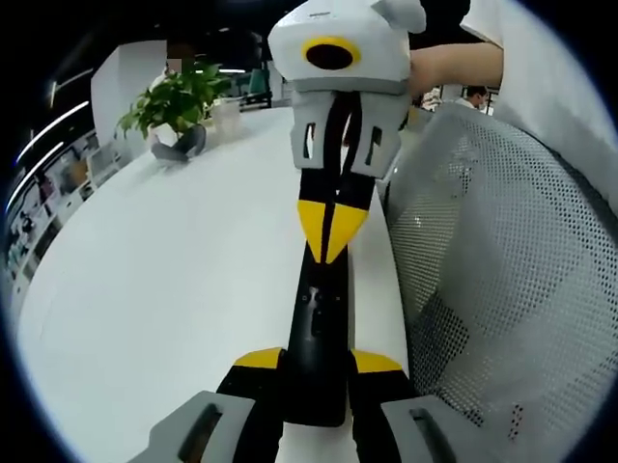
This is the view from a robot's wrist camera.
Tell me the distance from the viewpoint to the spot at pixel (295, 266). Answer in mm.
181 mm

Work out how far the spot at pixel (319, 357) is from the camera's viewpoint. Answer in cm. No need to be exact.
11 cm

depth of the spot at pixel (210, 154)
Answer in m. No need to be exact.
0.44 m

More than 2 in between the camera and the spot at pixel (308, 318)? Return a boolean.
True

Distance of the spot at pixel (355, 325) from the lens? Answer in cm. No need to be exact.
14 cm

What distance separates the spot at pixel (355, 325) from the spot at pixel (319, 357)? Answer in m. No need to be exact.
0.04 m

